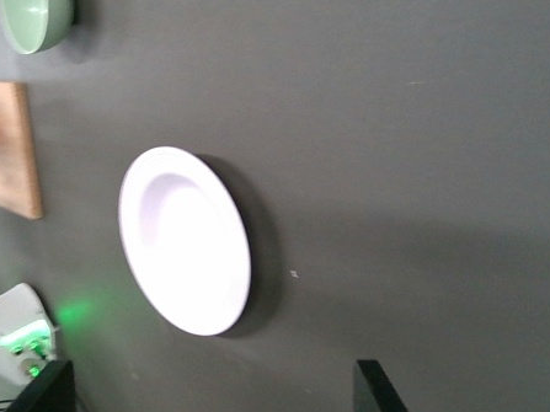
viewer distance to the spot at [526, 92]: 317 mm.
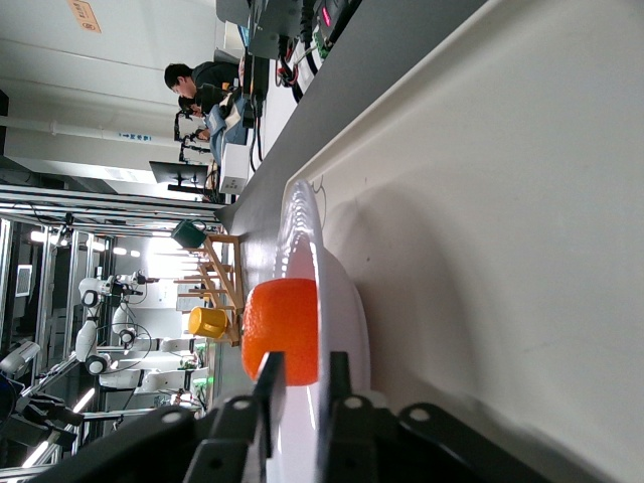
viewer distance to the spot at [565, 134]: 104 mm.
